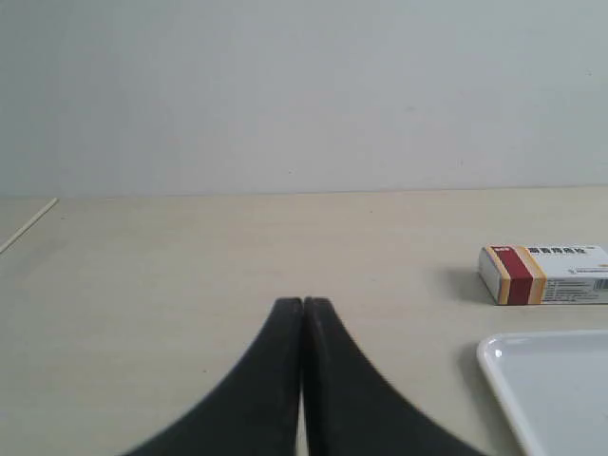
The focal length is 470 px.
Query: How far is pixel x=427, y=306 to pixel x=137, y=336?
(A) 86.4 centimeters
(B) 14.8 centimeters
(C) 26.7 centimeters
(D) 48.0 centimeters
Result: (C) 26.7 centimeters
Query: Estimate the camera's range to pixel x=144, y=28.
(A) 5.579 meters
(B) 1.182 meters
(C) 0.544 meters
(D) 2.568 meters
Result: (C) 0.544 meters
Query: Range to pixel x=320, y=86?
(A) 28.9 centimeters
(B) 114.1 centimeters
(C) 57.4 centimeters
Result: (C) 57.4 centimeters
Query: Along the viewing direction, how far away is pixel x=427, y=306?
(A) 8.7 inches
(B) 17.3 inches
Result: (B) 17.3 inches
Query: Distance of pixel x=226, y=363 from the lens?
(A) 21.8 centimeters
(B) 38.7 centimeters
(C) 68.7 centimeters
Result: (B) 38.7 centimeters
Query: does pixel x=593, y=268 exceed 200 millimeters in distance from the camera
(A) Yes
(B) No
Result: (A) Yes
